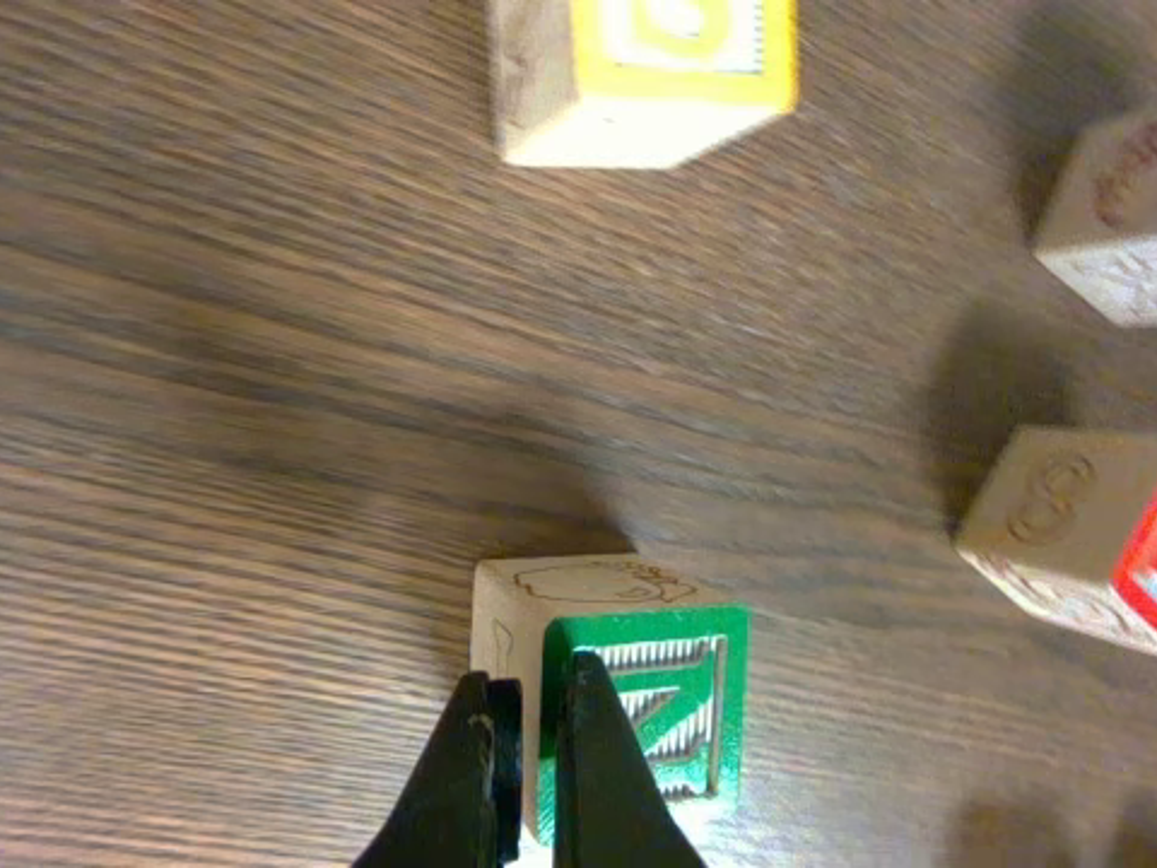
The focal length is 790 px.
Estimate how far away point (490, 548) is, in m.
0.125
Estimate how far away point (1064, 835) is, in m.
0.174
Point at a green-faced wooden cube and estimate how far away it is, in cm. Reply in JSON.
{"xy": [606, 603], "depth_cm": 10.1}
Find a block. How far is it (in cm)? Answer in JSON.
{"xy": [1114, 531], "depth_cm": 13.2}
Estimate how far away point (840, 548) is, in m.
0.147
